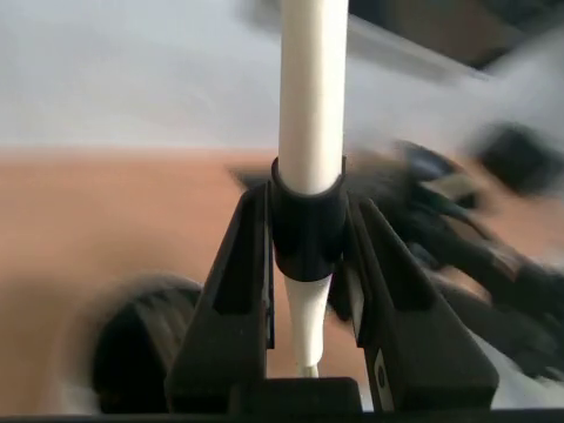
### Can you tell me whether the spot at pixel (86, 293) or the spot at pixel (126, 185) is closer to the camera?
The spot at pixel (86, 293) is closer.

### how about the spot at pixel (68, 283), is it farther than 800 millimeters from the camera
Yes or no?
No

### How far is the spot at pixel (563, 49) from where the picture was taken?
It's 1224 millimeters away.

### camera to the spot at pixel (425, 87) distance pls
Estimated at 1109 millimeters.

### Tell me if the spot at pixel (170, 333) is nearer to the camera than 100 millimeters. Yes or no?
No

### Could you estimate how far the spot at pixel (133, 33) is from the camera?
558 millimeters.

